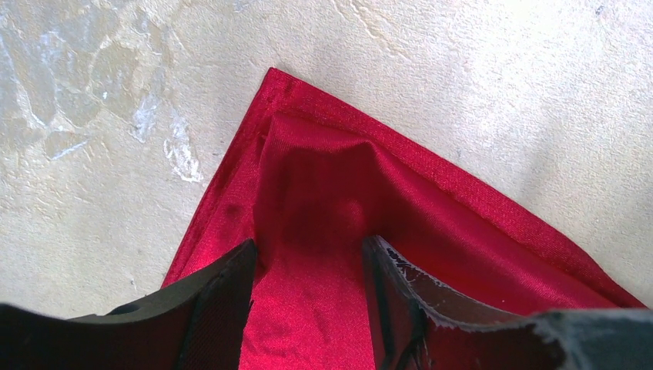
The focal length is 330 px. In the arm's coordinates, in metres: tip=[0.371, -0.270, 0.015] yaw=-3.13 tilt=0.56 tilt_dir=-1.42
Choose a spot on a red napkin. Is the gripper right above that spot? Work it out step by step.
Red napkin: at (325, 181)
Spot straight below the gripper: (314, 244)
Error right in the picture ≈ 0.005 m
Error up in the picture ≈ 0.030 m
Picture right, in the arm's axes = (cos(yaw), sin(yaw)) = (cos(-3.13), sin(-3.13)) = (-1.000, -0.012)
Picture up, in the arm's axes = (-sin(yaw), cos(yaw)) = (0.012, -1.000)
Move = error right × picture right + error up × picture up = 0.005 × (-1.000, -0.012) + 0.030 × (0.012, -1.000) = (-0.005, -0.030) m
Target = tip + move = (0.371, -0.270) + (-0.005, -0.030) = (0.366, -0.300) m
Length of the move = √((-0.005)² + (-0.030)²) = 0.030 m
Lined up (within 0.02 m)? 0.030 ≥ 0.02, so no
